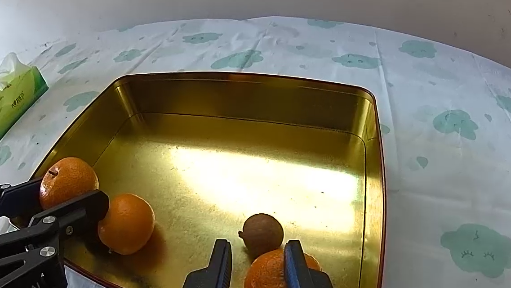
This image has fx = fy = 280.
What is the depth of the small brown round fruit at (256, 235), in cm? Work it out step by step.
True span ~ 2.4 cm
Endpoints: (243, 242), (280, 224)
Span in the image = sqrt((280 - 243)**2 + (242 - 224)**2) = 41 px
Distance = focal length * true span / span in the image = 280 * 2.4 / 41 = 16.4 cm
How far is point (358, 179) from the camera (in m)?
0.199
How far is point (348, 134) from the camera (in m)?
0.224
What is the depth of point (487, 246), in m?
0.148
